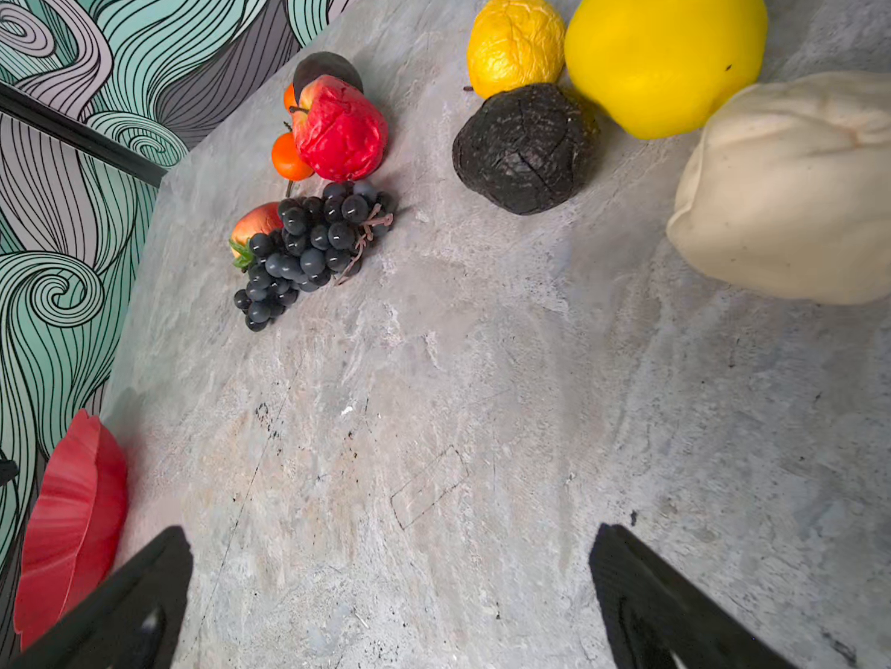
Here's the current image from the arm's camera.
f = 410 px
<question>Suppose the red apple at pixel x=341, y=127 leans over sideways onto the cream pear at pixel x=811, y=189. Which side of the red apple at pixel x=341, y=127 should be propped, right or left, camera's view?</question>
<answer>right</answer>
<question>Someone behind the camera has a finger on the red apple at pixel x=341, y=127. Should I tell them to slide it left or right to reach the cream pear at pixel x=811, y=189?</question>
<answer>right</answer>
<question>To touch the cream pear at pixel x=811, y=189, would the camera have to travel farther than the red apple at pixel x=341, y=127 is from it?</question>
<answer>no</answer>
